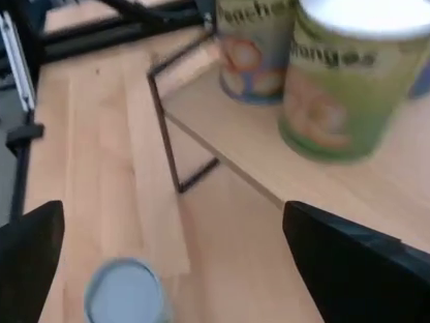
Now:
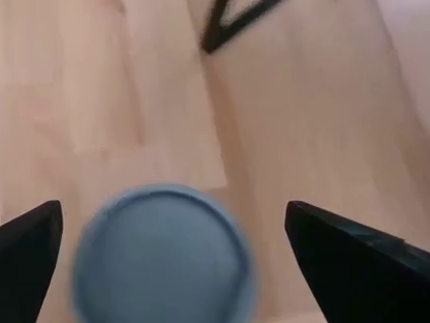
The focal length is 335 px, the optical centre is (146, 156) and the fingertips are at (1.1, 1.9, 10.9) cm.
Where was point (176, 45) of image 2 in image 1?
[162, 189]
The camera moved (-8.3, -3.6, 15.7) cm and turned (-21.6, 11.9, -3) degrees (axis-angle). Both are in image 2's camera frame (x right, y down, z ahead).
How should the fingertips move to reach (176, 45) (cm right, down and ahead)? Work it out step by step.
Same point in image 1: (162, 189)
Lens distortion: small
Without the rotation = (162, 189) rotated by (21.6, -11.9, 3) degrees = (92, 58)
Parallax in x = 92 − 176 = -84 px
Pixels from centre = 92 − 146 = -54 px
Depth = (focal length × move right − pixels from centre × move ahead) / parallax = (335 × (-8.3) − (-54) × 15.7) / (-84) = (-2780.5 − (-847.8)) / (-84) = -1932.7 / (-84) = 23.0 cm
Right of the camera = (x − centre x) × depth / focal length = (176 − 146) × 23.0 / 335 = 2.1 cm
Down from the camera = (y − centre y) × depth / focal length = (45 − 156) × 23.0 / 335 = -7.6 cm
Offset = (right, down, depth) − fingertips = (2.1, -7.6, 23.0) − (1.1, 1.9, 10.9) = (1.0, -9.5, 12.1) cm
Between the fingers? no
